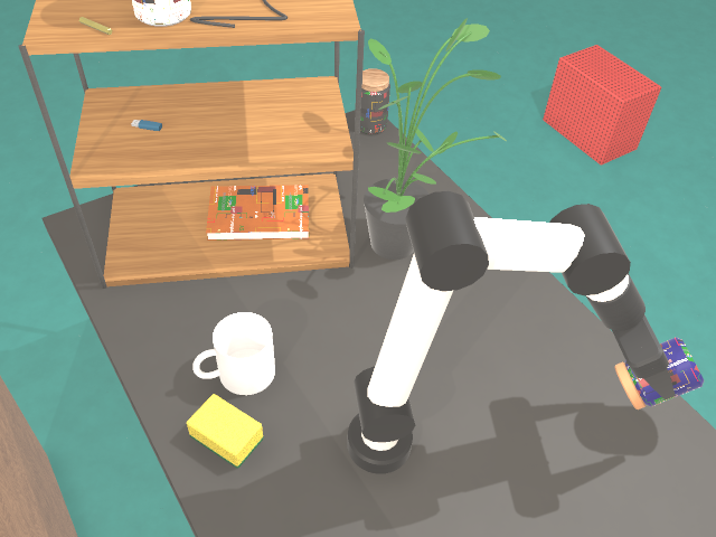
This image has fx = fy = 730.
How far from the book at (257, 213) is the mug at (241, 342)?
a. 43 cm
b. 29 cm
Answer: b
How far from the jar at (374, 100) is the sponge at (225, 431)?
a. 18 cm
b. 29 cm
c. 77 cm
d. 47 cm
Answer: c
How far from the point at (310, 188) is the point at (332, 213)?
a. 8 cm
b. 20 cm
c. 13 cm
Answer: a
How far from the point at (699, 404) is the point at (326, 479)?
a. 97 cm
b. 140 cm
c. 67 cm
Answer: b
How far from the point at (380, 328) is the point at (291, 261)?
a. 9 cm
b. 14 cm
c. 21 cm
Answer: c
